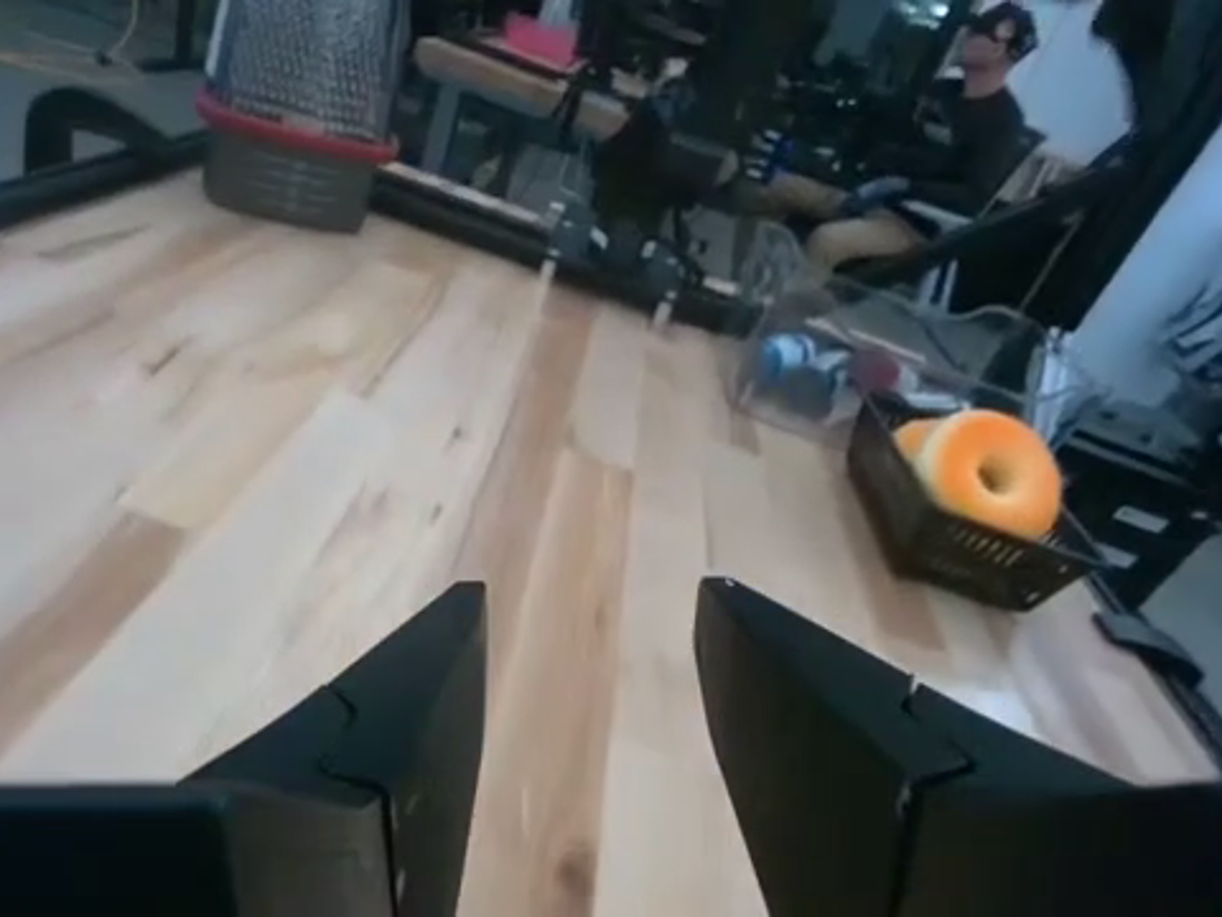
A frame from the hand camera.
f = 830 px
(1) distance the doughnut near <915, 431> and the orange donut near <989, 469>
Solution: 57 mm.
(2) Does a 160 mm opening suffice to grasp the orange donut near <989, 469> across its width?
Solution: Yep.
(3) Please report the distance between the lens and the orange donut near <989, 469>.
Solution: 457 mm.
